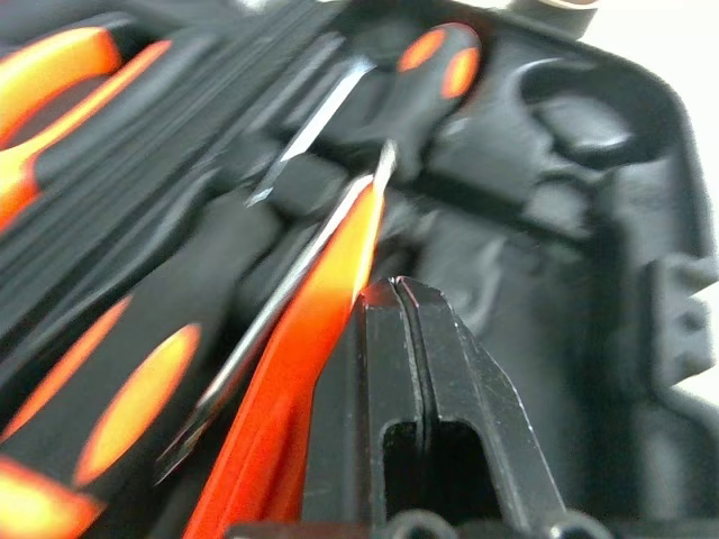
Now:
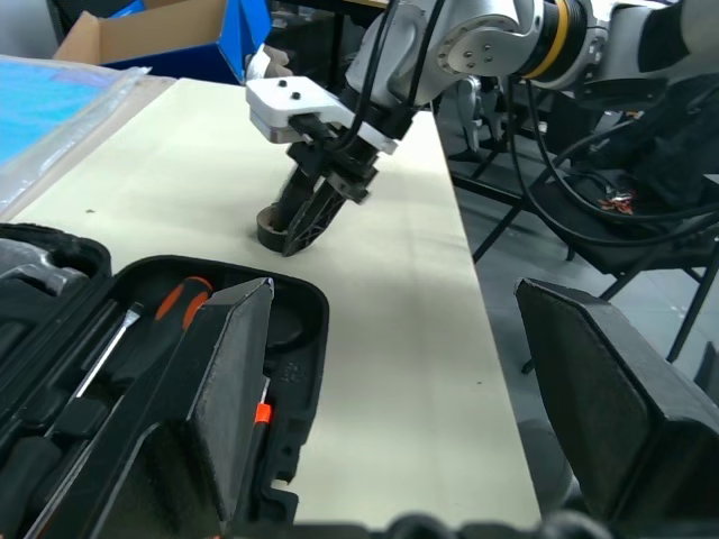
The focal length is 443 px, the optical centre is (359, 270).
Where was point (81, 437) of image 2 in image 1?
[306, 217]
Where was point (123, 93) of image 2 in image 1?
out of view
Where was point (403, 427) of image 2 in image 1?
out of view
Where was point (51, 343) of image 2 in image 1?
[253, 67]
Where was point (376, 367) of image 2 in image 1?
out of view
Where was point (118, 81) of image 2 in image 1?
out of view
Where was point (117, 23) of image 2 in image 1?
out of view
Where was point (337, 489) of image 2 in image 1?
out of view
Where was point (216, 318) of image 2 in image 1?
on the gripper
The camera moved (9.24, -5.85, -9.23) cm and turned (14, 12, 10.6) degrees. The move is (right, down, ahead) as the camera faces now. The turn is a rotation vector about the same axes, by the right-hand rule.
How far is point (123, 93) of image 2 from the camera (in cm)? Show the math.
In image 1: out of view, so can't triangulate
Depth by eye ≈ 55.1 cm
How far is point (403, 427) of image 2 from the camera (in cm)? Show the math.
In image 1: out of view, so can't triangulate
Depth by eye ≈ 24.6 cm
